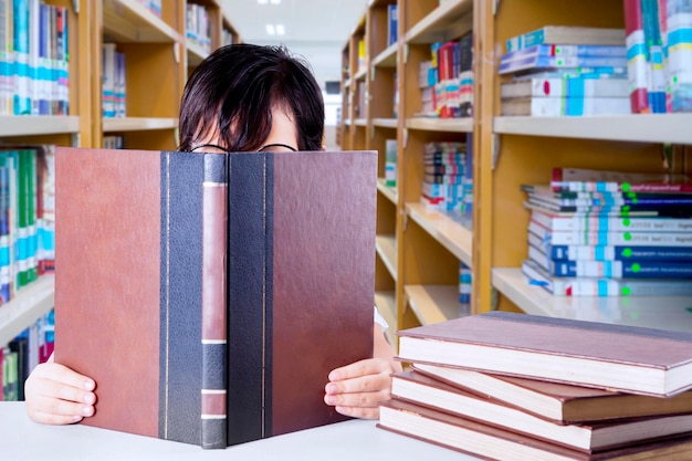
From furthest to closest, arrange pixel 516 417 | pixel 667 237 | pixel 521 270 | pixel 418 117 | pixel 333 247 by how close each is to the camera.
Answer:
pixel 418 117
pixel 521 270
pixel 667 237
pixel 333 247
pixel 516 417

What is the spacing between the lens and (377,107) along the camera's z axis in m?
5.29

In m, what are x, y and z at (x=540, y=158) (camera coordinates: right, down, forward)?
(0.48, -0.18, 2.03)

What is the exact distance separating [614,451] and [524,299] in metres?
1.07

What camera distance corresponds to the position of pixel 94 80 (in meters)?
2.34

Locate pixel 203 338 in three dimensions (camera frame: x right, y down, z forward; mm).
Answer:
(-126, 96, 726)

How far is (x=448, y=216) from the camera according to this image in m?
3.22

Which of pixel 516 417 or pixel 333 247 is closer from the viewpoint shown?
pixel 516 417

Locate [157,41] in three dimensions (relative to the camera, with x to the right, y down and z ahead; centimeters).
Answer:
(-91, -91, 394)

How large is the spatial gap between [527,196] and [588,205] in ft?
0.96

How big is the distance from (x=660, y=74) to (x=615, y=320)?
0.44m

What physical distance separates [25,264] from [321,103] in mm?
1099

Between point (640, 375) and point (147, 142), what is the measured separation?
3681mm

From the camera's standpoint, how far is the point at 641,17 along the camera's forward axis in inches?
54.2

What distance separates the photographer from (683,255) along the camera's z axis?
1.71 metres

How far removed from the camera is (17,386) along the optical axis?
7.10 feet

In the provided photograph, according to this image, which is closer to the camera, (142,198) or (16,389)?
(142,198)

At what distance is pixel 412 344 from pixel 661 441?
0.22m

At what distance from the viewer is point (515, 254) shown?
206 cm

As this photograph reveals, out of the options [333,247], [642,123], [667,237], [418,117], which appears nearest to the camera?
[333,247]

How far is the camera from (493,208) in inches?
80.3

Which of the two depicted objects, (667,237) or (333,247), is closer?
(333,247)

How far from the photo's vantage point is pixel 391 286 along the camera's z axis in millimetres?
5266
